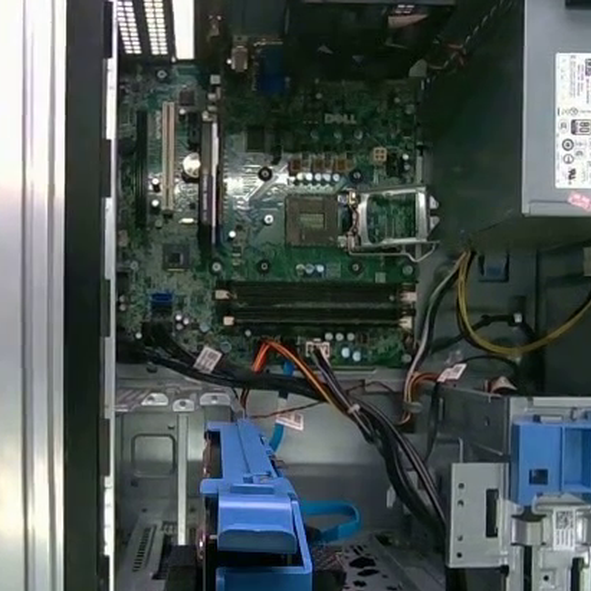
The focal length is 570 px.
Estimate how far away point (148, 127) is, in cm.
45.9
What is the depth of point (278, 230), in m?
0.467
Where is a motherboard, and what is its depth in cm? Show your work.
Pixel: (273, 207)
Opposite edges: (266, 335), (277, 79)
Apparent span = sqrt((277 - 266)^2 + (335 - 79)^2) = 256 px
Real span ≈ 20.7 cm
Distance from the camera = focal length * real span / apparent span = 570 * 20.7 / 256 = 46.1 cm
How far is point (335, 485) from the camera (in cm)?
49.1
